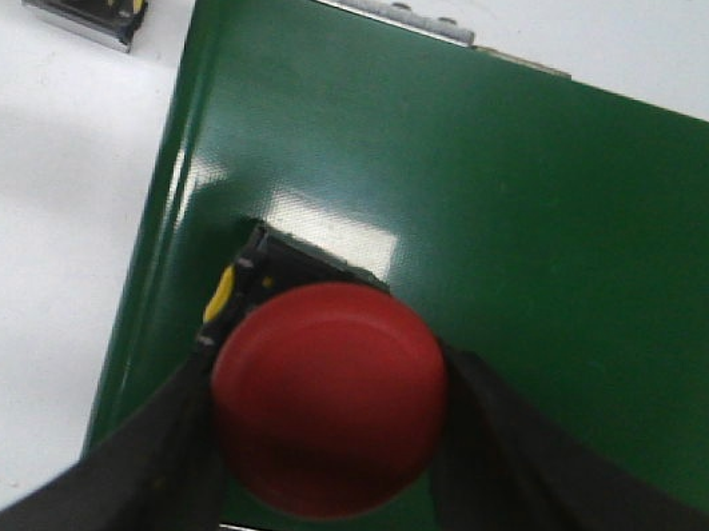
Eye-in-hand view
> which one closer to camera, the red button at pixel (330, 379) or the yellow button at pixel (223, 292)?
red button
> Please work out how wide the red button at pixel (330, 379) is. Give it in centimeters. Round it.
4
